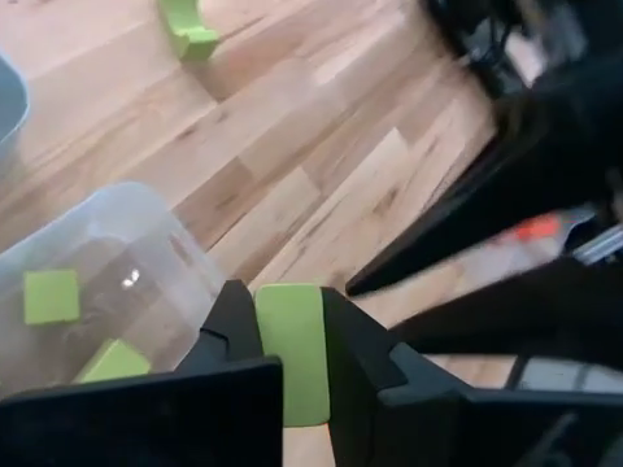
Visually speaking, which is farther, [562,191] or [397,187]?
[397,187]

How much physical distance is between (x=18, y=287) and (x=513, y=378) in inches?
20.85

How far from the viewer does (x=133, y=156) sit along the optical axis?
318 mm

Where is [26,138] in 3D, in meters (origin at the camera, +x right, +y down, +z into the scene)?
(-0.200, -0.067, 0.278)

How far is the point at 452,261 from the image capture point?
1.663 feet

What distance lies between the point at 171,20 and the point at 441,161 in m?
0.35

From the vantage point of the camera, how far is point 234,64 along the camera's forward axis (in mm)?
389

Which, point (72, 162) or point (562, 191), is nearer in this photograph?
point (562, 191)

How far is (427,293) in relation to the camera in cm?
47.4

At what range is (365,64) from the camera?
1.611ft

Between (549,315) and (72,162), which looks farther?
(72,162)

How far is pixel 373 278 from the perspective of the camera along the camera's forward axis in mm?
131

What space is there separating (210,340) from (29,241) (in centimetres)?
17.8

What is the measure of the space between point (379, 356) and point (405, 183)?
43.4 cm

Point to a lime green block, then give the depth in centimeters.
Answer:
[292, 350], 9.1 centimeters

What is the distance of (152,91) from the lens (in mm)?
338

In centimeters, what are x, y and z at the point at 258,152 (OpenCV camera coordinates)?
(-4.9, -7.5, 38.6)

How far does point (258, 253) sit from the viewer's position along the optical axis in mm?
365
